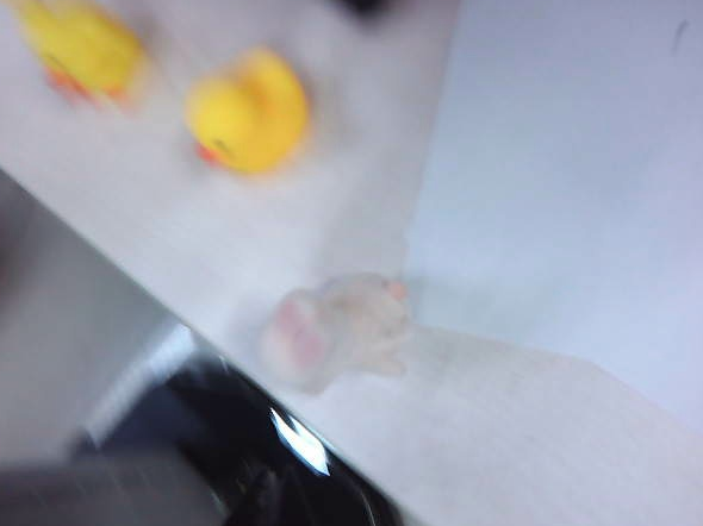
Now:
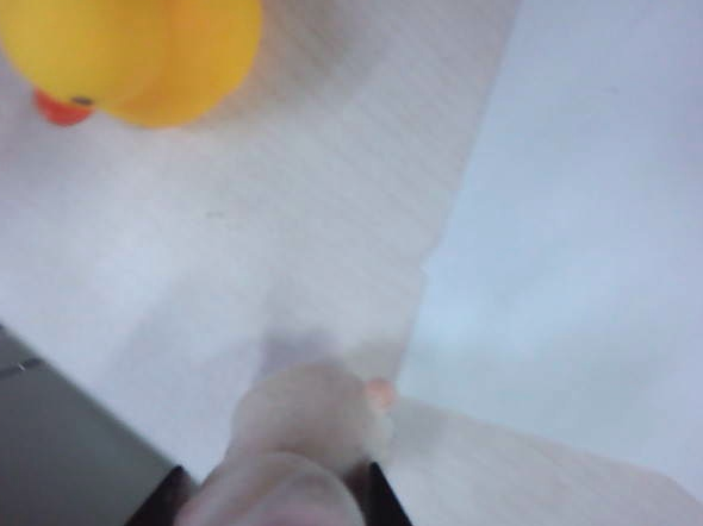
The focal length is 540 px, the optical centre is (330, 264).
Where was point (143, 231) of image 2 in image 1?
[240, 234]
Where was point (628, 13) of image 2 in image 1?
[499, 94]
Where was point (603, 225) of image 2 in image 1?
[506, 204]
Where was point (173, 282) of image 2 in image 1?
[256, 262]
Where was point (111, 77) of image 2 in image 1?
[234, 131]
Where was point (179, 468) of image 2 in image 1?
on the gripper
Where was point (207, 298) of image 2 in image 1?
[276, 270]
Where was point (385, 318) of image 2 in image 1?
[383, 272]
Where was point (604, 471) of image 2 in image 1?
[537, 362]
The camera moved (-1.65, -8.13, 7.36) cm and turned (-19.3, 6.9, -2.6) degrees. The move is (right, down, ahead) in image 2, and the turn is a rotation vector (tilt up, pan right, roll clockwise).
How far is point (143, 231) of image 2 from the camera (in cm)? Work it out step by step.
Match in image 1: (240, 234)
Lens distortion: small
Without the rotation = (240, 234) rotated by (19.3, -6.9, 2.6) degrees = (166, 30)
Shift in y = 30 - 231 = -201 px
Pixels from centre = 30 - 264 = -234 px
Depth = (focal length * move down - pixels from centre * move ahead) / shift = (540 * (-8.13) - (-234) * 7.36) / (-201) = (-4390.2 - (-1722.24)) / (-201) = -2667.96 / (-201) = 13.3 cm
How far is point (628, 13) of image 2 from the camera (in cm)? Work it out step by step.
Match in image 1: (499, 94)
Lens distortion: small
Without the rotation = (499, 94) rotated by (19.3, -6.9, 2.6) degrees = (466, -120)
Shift in x = 466 - 628 = -162 px
Pixels from centre = 466 - 330 = 136 px
Depth = (focal length * move right - pixels from centre * move ahead) / shift = (540 * (-1.65) - 136 * 7.36) / (-162) = (-891 - 1000.96) / (-162) = -1891.96 / (-162) = 11.7 cm
